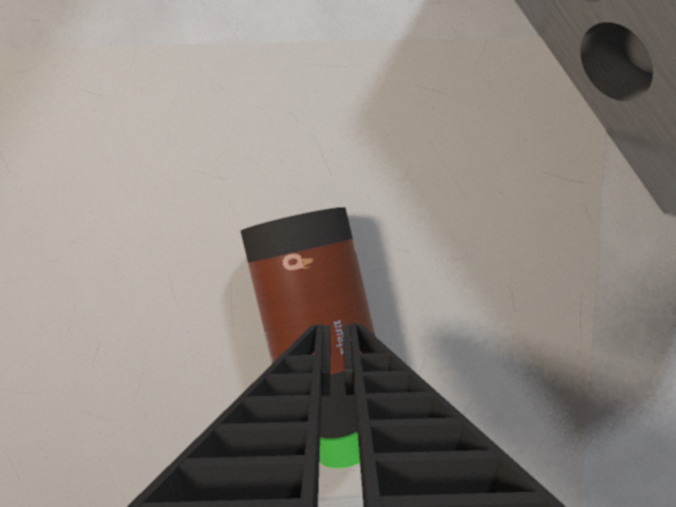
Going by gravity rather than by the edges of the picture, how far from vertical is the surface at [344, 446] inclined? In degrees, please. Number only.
83
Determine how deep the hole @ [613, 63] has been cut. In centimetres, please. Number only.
1.9
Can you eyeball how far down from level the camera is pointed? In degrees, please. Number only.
84
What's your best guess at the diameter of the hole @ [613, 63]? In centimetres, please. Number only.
3.6
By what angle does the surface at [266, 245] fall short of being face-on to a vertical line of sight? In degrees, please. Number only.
22
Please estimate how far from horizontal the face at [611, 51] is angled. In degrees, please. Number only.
17
